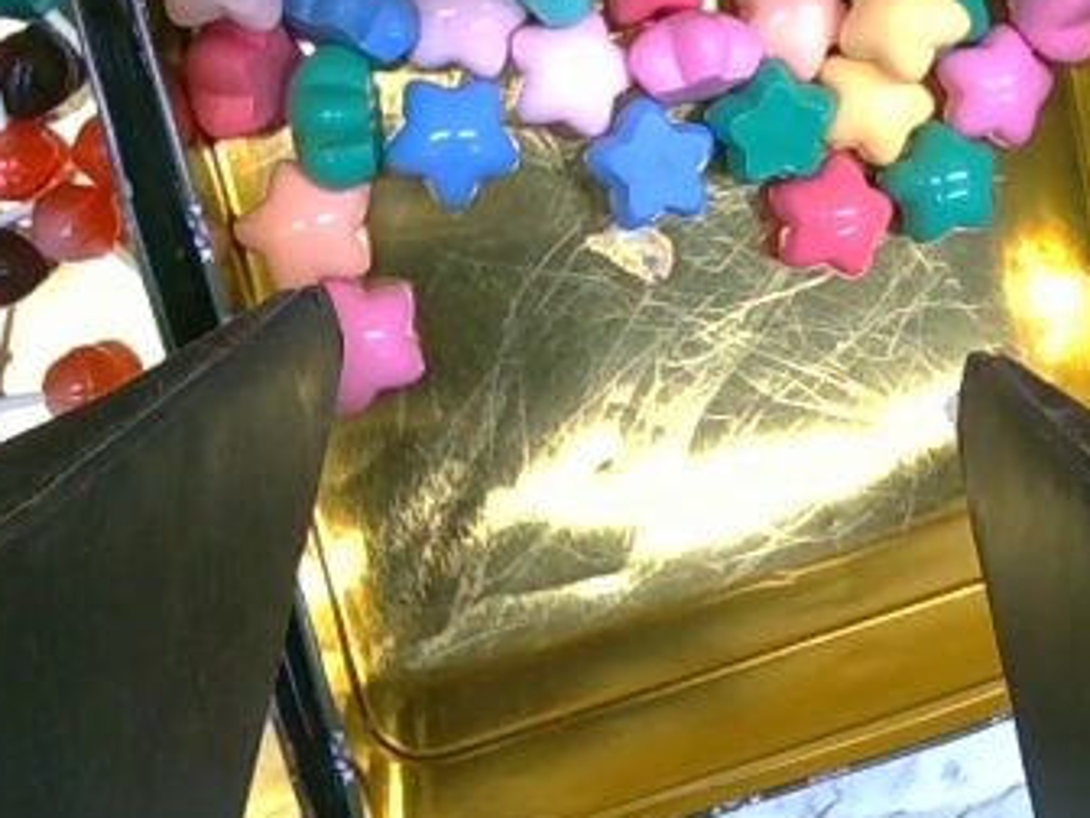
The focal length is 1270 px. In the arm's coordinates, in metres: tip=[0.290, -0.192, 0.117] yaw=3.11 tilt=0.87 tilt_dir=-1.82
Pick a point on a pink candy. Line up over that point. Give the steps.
Pink candy: at (699, 53)
Spot straight below the gripper: (527, 313)
Gap right in the image ~ 0.028 m
Gap up in the image ~ 0.048 m
Image right, in the arm's axes = (cos(yaw), sin(yaw)) = (cos(3.11), sin(3.11)) = (-1.000, 0.032)
Image up, in the arm's axes = (-sin(yaw), cos(yaw)) = (-0.032, -1.000)
Move = gap right * image right + gap up * image up = 0.028 * (-1.000, 0.032) + 0.048 * (-0.032, -1.000) = (-0.030, -0.047) m
Target = tip + move = (0.290, -0.192) + (-0.030, -0.047) = (0.260, -0.239) m
Length of the move = sqrt((-0.030)**2 + (-0.047)**2) = 0.056 m
Already lined up (within 0.02 m)? 0.056 >= 0.02, so no
